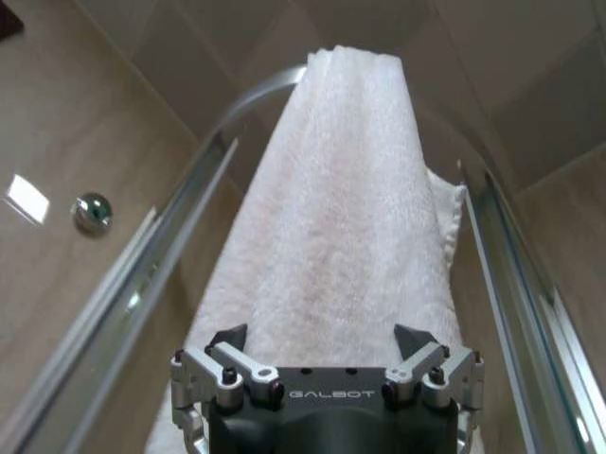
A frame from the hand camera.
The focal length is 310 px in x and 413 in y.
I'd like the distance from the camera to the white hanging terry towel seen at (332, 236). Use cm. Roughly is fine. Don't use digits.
Twenty-five centimetres.

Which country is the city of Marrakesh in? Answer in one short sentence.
Marrakesh is in Morocco.

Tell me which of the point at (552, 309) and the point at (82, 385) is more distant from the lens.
The point at (552, 309).

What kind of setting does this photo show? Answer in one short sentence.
It shows an indoor space with tiled walls, probably a bathroom.

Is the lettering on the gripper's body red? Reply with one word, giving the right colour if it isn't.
White

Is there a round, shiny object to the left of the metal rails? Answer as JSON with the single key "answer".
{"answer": "yes"}

